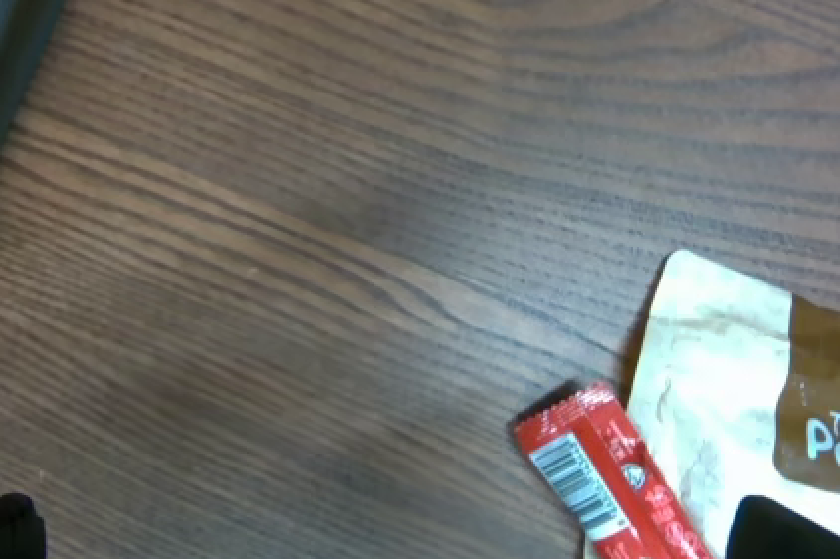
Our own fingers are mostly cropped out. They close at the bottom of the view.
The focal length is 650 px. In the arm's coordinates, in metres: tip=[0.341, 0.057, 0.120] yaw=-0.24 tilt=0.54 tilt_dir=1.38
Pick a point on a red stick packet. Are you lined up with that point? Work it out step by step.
Red stick packet: at (580, 440)
Spot straight below the gripper: (384, 433)
Error right in the picture ≈ 0.063 m
Error up in the picture ≈ 0.000 m
Picture right, in the arm's axes = (cos(yaw), sin(yaw)) = (cos(-0.24), sin(-0.24)) = (0.971, -0.238)
Picture up, in the arm's axes = (-sin(yaw), cos(yaw)) = (0.238, 0.971)
Move = error right · picture right + error up · picture up = 0.063 · (0.971, -0.238) + 0.000 · (0.238, 0.971) = (0.061, -0.015) m
Goal = tip + move = (0.341, 0.057) + (0.061, -0.015) = (0.402, 0.042) m
Length of the move = √(0.061² + (-0.015)²) = 0.063 m
Lined up (within 0.02 m)? 0.063 ≥ 0.02, so no
